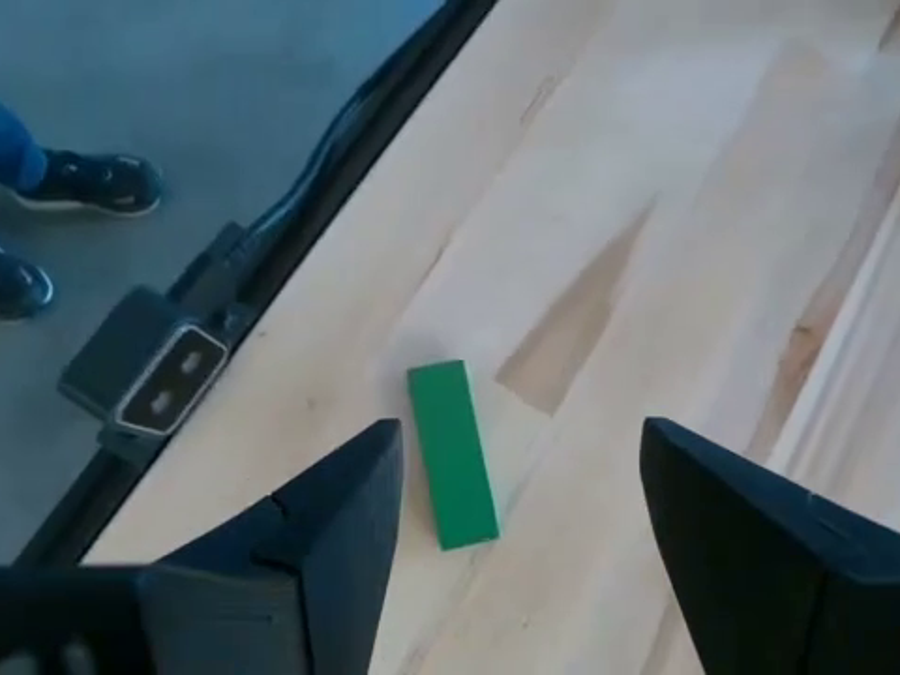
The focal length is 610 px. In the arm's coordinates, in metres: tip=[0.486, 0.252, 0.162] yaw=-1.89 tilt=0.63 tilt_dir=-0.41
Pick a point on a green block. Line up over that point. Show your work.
Green block: at (454, 456)
Going straight down, the gripper lands at: (474, 480)
Gap right in the picture ≈ -0.009 m
Gap up in the picture ≈ 0.010 m
Picture right, in the arm's axes = (cos(yaw), sin(yaw)) = (cos(-1.89), sin(-1.89)) = (-0.314, -0.949)
Picture up, in the arm's axes = (-sin(yaw), cos(yaw)) = (0.949, -0.314)
Move = gap right * picture right + gap up * picture up = -0.009 * (-0.314, -0.949) + 0.010 * (0.949, -0.314) = (0.012, 0.005) m
Target = tip + move = (0.486, 0.252) + (0.012, 0.005) = (0.498, 0.257) m
Length of the move = sqrt(0.012^2 + 0.005^2) = 0.013 m
Lined up already (within 0.02 m)? 0.013 < 0.02, so yes
